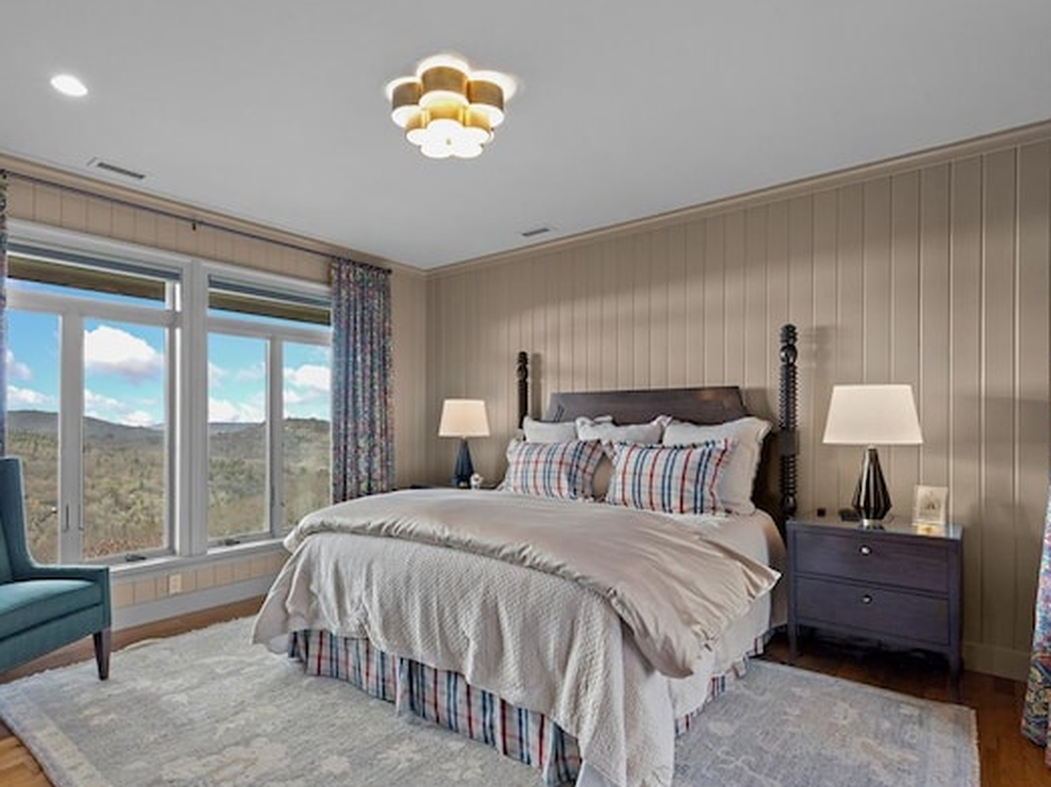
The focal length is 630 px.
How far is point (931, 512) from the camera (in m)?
3.05
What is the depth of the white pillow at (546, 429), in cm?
433.2
